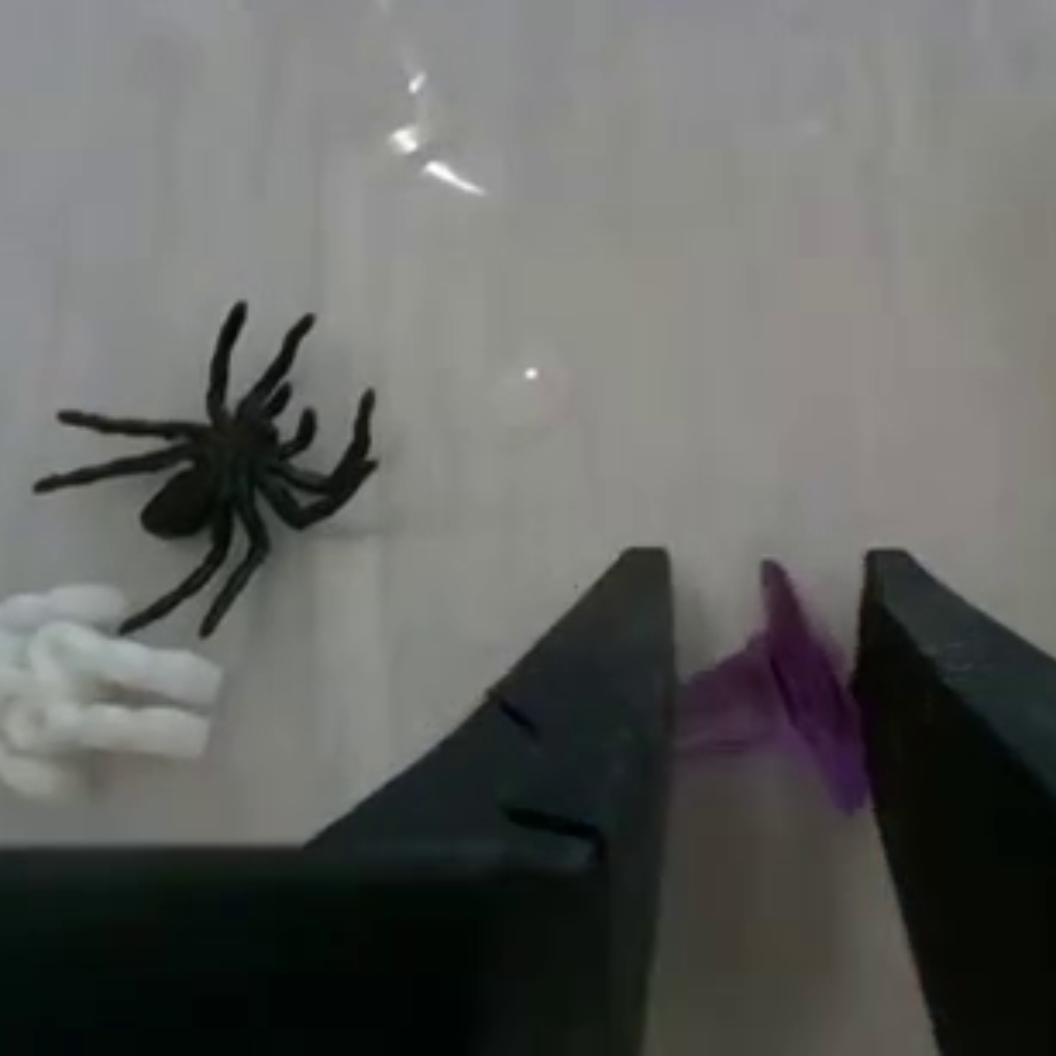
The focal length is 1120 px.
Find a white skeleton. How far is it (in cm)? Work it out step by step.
Pixel: (25, 679)
Edges: (10, 601), (26, 793)
Size in pixels = sqrt((26 - 10)^2 + (793 - 601)^2) = 193 px
True size: about 1.8 cm
Distance from the camera = focal length * true size / size in pixels = 1120 * 1.8 / 193 = 10.4 cm
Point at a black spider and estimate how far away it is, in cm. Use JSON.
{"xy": [242, 472], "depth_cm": 11.5}
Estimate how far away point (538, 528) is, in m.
0.12
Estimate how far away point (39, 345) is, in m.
0.12
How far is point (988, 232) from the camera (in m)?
0.13
